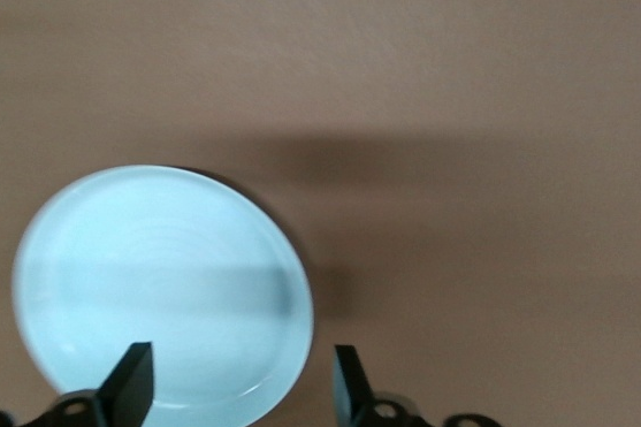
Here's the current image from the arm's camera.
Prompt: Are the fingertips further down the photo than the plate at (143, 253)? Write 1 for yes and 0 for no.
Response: 1

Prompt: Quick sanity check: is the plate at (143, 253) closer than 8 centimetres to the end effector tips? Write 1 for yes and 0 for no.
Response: 0

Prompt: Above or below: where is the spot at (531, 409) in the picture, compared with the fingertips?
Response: below

